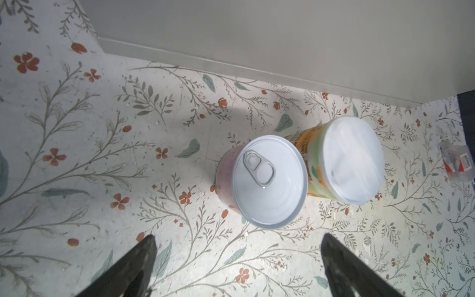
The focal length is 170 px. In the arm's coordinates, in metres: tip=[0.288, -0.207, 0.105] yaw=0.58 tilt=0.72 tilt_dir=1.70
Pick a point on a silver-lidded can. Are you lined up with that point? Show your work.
Silver-lidded can: pixel (261, 171)
Where the gripper would land if it went straight down: (205, 214)
Offset right in the image ~ 0.036 m
Offset up in the image ~ 0.041 m
Image right, in the arm's axes = (cos(yaw), sin(yaw)) = (cos(0.58), sin(0.58)) = (0.836, 0.548)
Image up, in the arm's axes = (-sin(yaw), cos(yaw)) = (-0.548, 0.836)
Move = offset right * image right + offset up * image up = 0.036 * (0.836, 0.548) + 0.041 * (-0.548, 0.836) = (0.008, 0.054) m
Goal = tip + move = (0.288, -0.207) + (0.008, 0.054) = (0.296, -0.153) m
Length of the move = sqrt(0.008**2 + 0.054**2) = 0.055 m
Lined up (within 0.02 m)? 0.055 >= 0.02, so no
